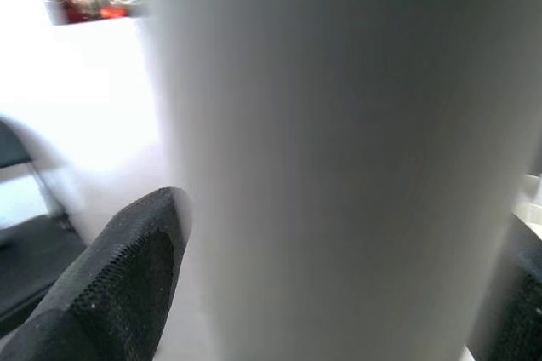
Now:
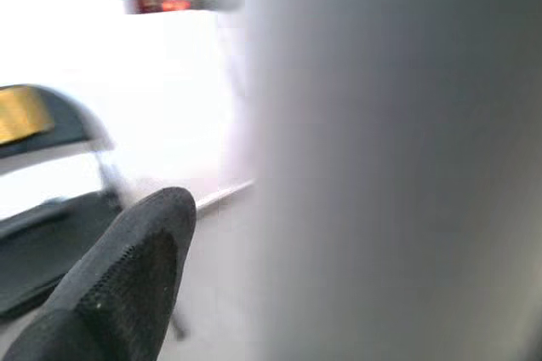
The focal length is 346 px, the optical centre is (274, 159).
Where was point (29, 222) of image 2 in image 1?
out of view
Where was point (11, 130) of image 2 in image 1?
out of view
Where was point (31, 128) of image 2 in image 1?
out of view
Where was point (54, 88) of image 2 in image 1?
out of view
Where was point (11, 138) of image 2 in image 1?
out of view
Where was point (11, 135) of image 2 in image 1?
out of view
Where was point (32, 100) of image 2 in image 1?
out of view
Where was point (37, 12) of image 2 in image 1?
out of view
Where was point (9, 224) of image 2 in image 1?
out of view
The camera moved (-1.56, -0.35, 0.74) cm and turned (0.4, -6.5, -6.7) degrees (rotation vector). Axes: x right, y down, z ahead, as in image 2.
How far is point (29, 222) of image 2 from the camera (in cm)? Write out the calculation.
Match in image 1: out of view, so can't triangulate
Depth: about 84.1 cm
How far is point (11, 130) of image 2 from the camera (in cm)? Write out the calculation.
Match in image 1: out of view, so can't triangulate
Depth: about 82.1 cm
